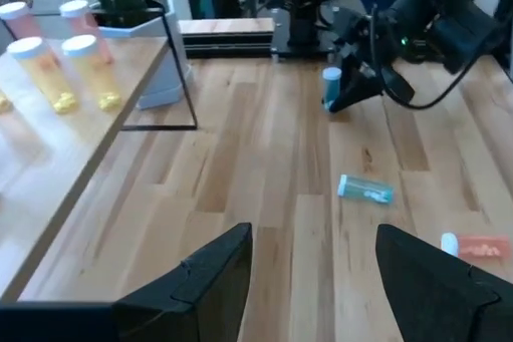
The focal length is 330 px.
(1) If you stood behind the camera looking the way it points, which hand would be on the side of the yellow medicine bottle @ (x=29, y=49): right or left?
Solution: left
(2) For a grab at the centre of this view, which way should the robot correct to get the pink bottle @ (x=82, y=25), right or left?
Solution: left
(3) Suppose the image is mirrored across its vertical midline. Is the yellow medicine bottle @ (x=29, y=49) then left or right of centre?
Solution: right
